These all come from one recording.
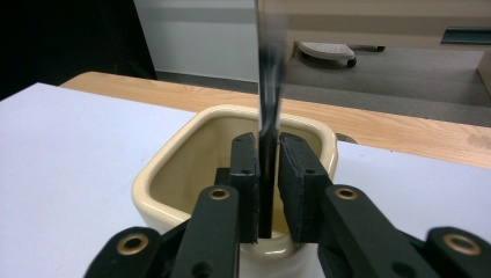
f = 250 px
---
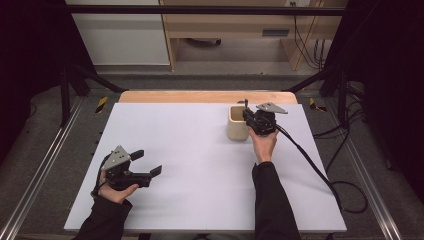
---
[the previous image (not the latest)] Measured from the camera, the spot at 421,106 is 51.5 in away.
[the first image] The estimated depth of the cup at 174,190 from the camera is 5.2 in.
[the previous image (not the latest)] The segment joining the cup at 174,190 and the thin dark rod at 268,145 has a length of 2.6 in.
